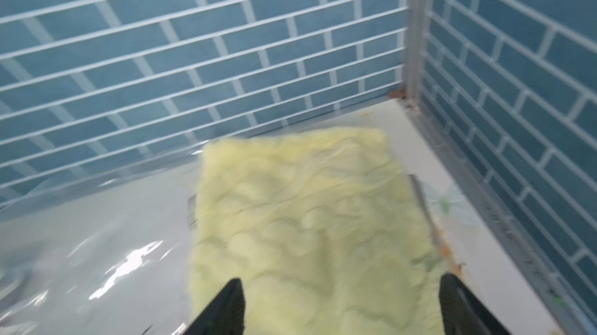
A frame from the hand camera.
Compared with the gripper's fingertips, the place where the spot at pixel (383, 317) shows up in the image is lower.
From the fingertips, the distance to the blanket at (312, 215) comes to 176 millimeters.
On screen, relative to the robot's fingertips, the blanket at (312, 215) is higher.
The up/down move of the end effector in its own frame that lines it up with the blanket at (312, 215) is 102 millimeters down.
